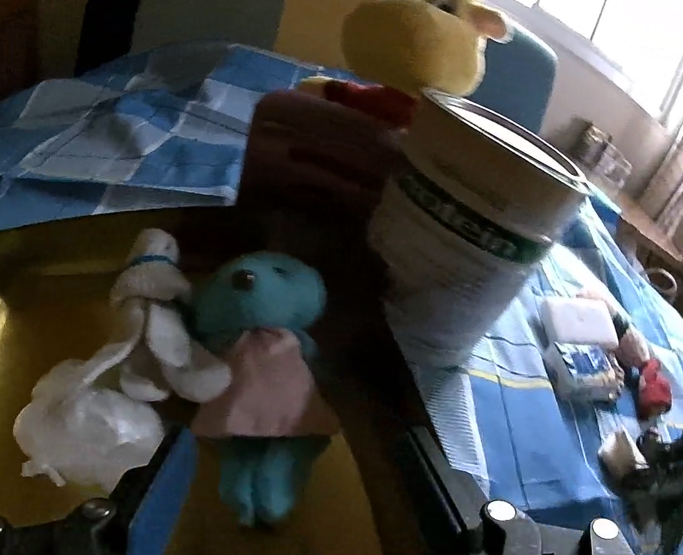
What's the spatial distance between the teal plush near [263, 331] and the point at [596, 157]? Answer in millimeters.
roughly 1556 millimetres
Find the depth of the point at [223, 223]. Answer in millimeters.
roughly 263 millimetres
